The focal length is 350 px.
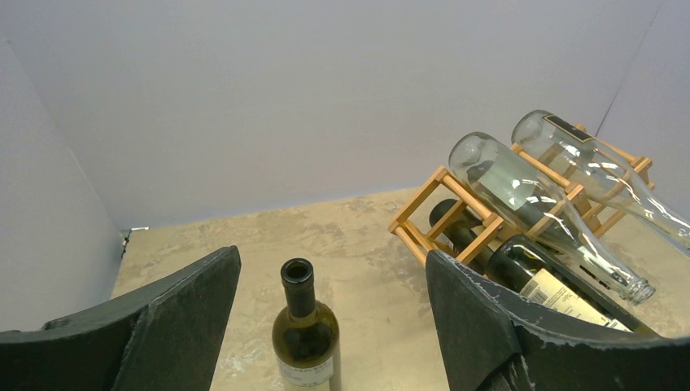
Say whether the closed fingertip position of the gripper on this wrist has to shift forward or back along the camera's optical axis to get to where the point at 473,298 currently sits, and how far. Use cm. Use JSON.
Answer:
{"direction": "back", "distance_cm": 5.6}

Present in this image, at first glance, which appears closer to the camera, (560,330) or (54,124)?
(560,330)

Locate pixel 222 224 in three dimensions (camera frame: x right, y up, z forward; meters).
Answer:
(-0.280, -0.060, 0.774)

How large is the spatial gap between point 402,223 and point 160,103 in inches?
18.75

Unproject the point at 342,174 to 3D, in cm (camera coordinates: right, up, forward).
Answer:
(-1.4, 5.2, 81.3)

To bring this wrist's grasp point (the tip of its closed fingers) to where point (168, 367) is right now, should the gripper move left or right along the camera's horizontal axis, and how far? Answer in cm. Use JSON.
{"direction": "left", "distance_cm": 3.9}

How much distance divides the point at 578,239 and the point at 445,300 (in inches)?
15.70

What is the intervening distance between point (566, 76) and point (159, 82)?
2.767 feet

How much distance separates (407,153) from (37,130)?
2.258 ft

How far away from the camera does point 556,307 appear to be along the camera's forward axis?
35.4cm

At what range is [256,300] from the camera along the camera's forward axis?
2.057 ft

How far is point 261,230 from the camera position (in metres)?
0.759

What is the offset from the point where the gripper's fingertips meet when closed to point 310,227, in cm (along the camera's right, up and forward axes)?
(-7.7, -4.2, 61.6)

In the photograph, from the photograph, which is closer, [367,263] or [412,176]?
[367,263]

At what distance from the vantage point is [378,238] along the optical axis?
2.432 ft

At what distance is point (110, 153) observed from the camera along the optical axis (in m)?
0.661

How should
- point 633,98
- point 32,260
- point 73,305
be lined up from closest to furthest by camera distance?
point 32,260 < point 73,305 < point 633,98

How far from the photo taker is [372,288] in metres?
0.645

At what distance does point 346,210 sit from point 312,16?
403mm

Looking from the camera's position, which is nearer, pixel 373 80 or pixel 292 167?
pixel 373 80

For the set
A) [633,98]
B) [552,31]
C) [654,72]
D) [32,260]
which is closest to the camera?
[32,260]

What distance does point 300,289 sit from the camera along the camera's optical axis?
0.313 m

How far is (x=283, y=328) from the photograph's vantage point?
36.1cm

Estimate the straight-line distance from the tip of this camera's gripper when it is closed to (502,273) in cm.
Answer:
32.3

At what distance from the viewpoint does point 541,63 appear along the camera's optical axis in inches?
29.63

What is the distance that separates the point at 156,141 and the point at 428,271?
67.3cm

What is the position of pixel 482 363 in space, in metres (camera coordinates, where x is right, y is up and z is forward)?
(0.033, -0.041, 0.087)
